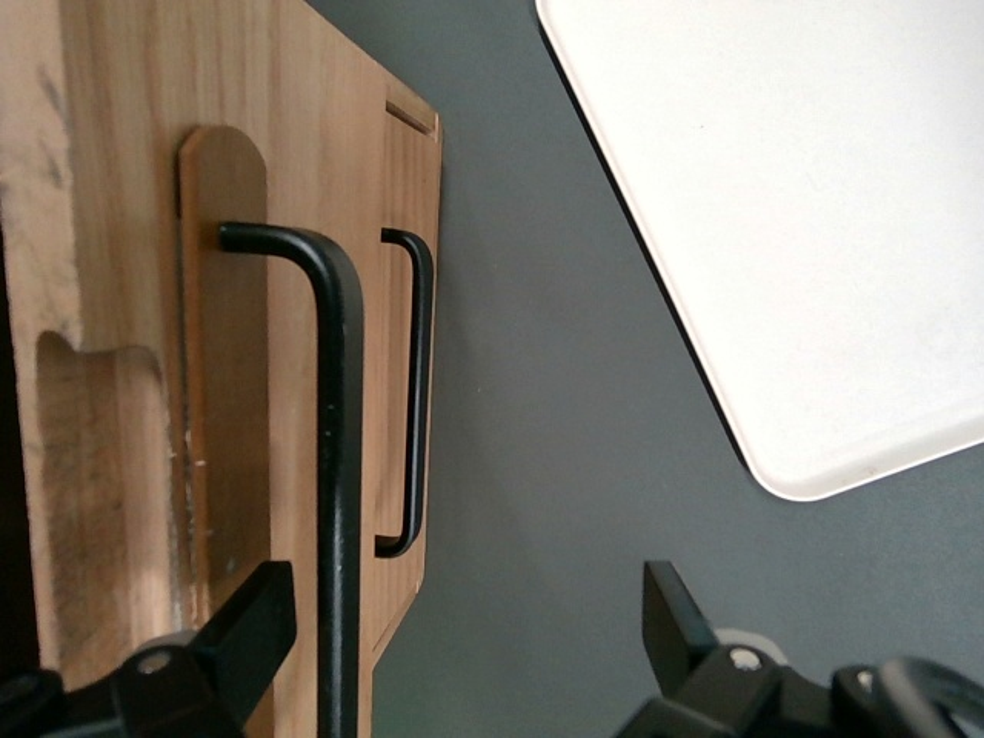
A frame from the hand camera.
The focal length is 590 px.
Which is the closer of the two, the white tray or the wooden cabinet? wooden cabinet
